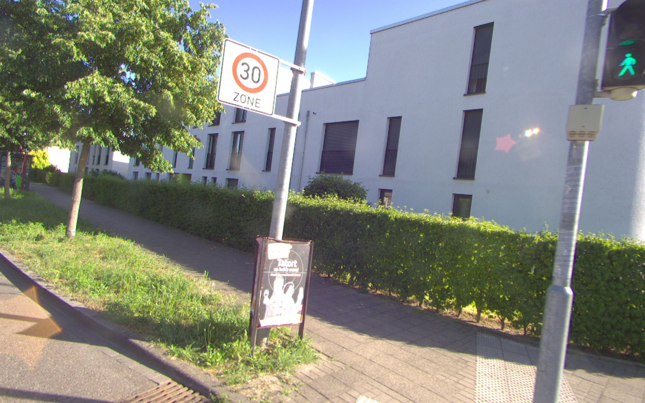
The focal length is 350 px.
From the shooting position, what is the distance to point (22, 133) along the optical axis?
14.9 metres

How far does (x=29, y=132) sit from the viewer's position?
14.4 metres

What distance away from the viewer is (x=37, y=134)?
1460 cm

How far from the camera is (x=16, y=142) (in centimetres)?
1436

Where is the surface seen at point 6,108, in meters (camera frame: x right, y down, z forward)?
(-12.38, -3.44, 13.96)

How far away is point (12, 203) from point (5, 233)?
9440 mm

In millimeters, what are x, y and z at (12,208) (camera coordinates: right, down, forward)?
(-10304, 259, 11731)

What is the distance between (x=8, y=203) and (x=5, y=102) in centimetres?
440

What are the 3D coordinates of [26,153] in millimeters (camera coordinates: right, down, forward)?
(-18779, -2844, 22457)

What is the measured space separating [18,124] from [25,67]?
8.26m

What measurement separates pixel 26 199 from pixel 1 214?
20.9ft

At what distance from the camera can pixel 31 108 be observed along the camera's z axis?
45.2 feet

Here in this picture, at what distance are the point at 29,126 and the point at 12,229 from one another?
8.58 meters

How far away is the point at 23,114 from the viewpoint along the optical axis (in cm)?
1384

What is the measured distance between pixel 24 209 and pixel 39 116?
4.54m

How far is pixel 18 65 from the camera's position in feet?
25.9

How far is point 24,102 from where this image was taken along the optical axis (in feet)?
45.3

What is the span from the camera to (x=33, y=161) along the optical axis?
85.1 feet
